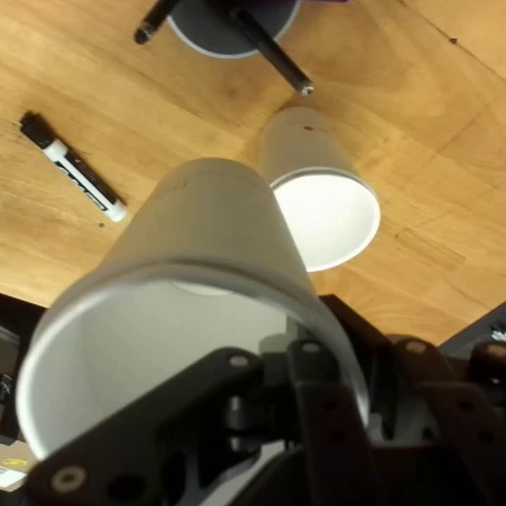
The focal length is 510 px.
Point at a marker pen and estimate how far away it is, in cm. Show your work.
Pixel: (76, 169)
Edge pixels: (23, 115), (124, 216)
Size in pixels = √((124 − 23)² + (216 − 115)²) = 143 px
Real size ≈ 11.9 cm
Depth = focal length × real size / size in pixels = 510 × 11.9 / 143 = 42.4 cm
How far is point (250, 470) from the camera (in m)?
0.121
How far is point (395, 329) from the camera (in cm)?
63.7
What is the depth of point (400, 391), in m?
0.102
